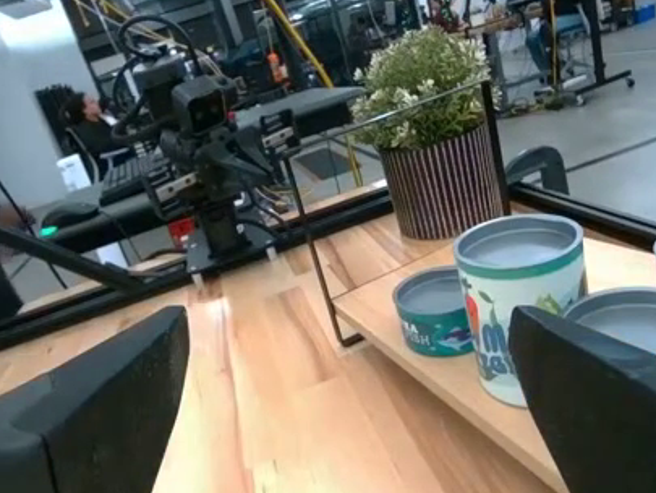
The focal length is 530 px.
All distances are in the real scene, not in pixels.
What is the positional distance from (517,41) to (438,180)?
4.347m

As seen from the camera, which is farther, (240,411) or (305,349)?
(305,349)

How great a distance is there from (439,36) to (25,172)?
4.303 metres

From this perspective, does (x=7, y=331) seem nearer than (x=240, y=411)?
No

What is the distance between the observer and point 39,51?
154.02 inches

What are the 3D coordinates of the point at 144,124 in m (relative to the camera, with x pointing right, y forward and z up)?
(-0.212, 0.596, 0.142)

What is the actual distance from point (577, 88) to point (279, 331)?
4.438 metres

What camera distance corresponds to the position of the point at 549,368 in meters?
0.094

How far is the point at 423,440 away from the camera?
34.9 cm

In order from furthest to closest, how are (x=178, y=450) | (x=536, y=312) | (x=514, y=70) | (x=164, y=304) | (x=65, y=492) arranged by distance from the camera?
(x=514, y=70)
(x=164, y=304)
(x=178, y=450)
(x=536, y=312)
(x=65, y=492)

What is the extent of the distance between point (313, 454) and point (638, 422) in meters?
0.315

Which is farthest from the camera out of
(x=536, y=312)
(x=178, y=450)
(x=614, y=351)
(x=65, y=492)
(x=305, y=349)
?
(x=305, y=349)

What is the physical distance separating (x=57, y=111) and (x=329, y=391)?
432.3cm

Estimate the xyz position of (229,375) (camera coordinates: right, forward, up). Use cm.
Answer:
(-9.1, 48.2, -11.8)

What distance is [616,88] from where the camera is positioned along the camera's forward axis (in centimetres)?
446.9

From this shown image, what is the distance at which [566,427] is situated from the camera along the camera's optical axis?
0.296 ft

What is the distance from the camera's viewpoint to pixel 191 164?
53.1 centimetres

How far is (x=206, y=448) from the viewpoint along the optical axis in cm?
39.6

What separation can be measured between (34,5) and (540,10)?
151.37 inches

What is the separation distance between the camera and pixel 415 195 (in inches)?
24.89

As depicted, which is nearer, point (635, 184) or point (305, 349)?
point (305, 349)

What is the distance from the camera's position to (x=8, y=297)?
2.589 feet

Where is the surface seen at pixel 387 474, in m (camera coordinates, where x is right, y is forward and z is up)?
(0.037, 0.330, -0.142)
